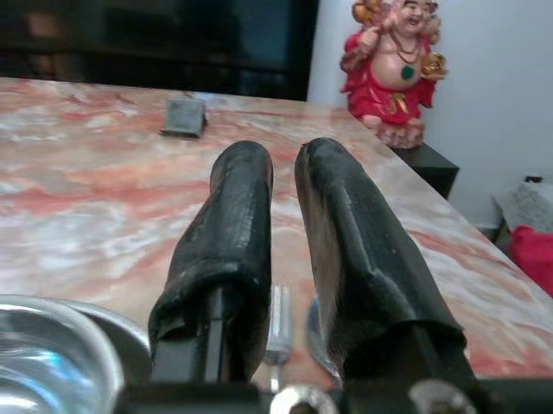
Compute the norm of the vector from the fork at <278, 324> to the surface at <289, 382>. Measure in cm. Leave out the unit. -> 4.1
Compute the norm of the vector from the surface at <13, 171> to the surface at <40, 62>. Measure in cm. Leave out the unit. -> 82.6
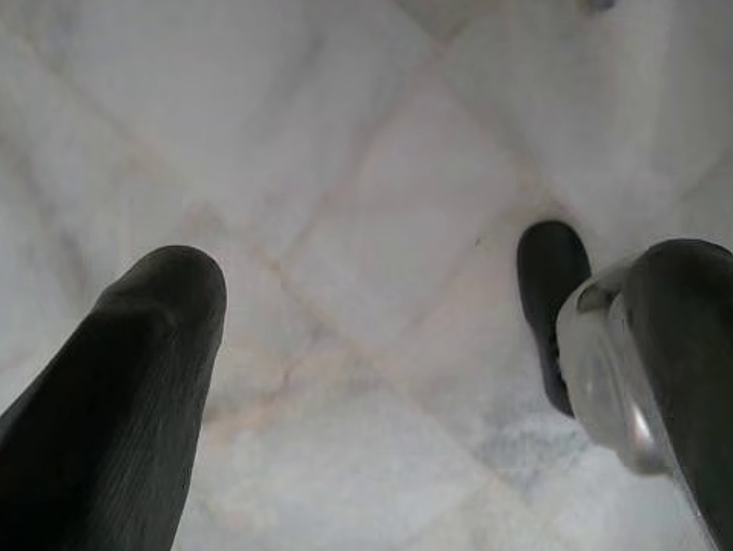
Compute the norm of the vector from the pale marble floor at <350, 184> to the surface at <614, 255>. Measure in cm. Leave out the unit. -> 26.4
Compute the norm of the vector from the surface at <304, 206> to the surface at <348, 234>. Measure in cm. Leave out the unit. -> 5.2
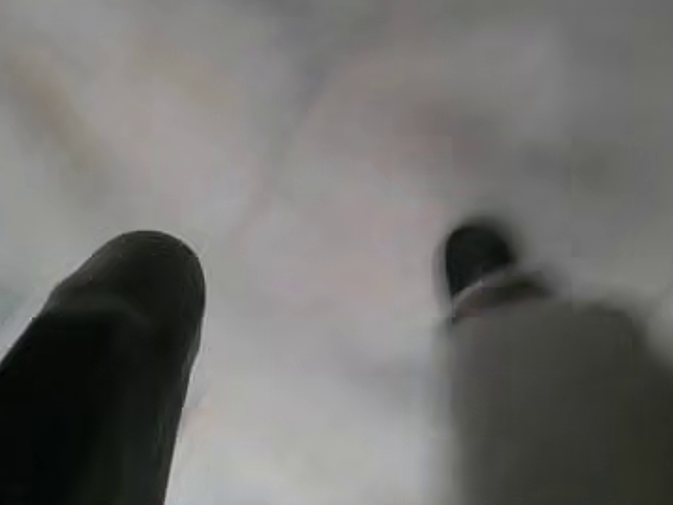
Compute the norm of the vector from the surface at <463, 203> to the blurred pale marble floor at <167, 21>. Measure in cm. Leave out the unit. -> 27.7
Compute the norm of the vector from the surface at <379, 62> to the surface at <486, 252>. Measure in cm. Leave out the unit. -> 17.0
